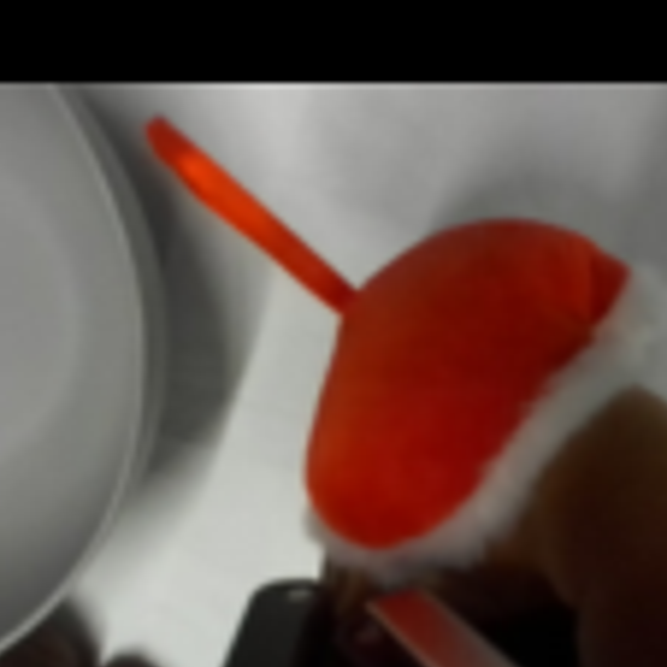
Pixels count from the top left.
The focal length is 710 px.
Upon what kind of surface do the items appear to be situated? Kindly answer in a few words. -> A pale, whitish surface.
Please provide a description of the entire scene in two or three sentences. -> A soft, rounded object with fluffy trim, resembling a small Santa hat, occupies the centre and right of the view, with a narrow ribbon-like strip extending from it. Part of a round, pale dish is visible at the left edge. Dark and brown shapes appear along the bottom and lower right, and the image is rather blurred.
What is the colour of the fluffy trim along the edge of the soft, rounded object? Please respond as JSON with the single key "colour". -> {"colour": "white"}
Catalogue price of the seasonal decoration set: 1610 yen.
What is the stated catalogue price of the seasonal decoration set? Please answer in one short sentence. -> The stated catalogue price is 1610 yen.
what is distance of the spot at (73,522) to the camera -> I'd estimate 0.182 m.
how far between the point at (658,545) and the spot at (268,404) -> About 0.131 m.
What's the z-distance of the spot at (2,522) from the camera? -> I'd say 0.205 m.
